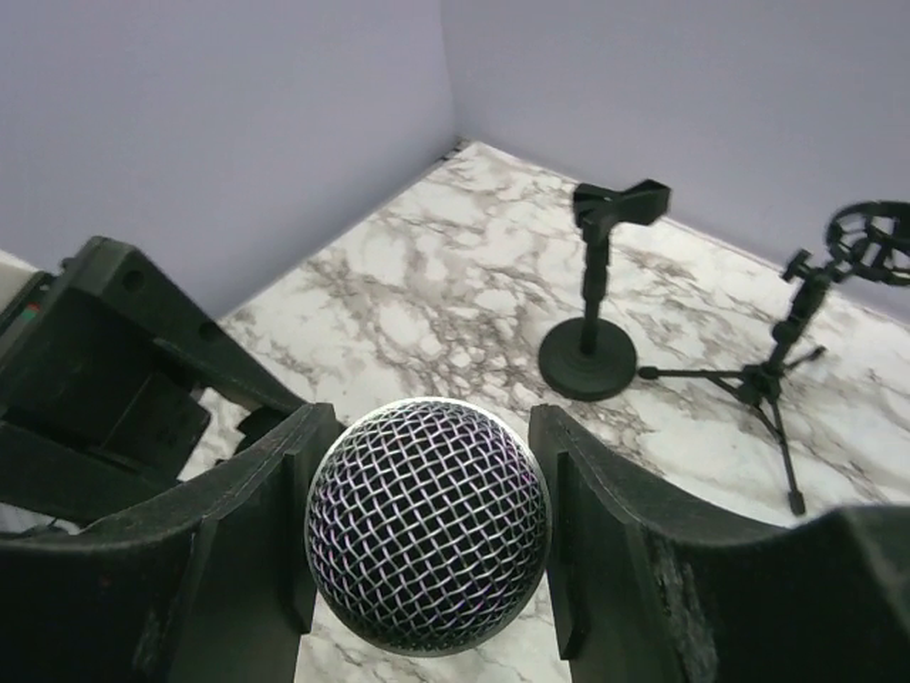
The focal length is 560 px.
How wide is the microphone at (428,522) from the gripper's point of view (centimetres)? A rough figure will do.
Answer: 5 cm wide.
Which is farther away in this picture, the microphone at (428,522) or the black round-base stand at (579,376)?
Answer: It's the black round-base stand.
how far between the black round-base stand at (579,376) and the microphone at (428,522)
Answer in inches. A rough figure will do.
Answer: Looks like 21 in.
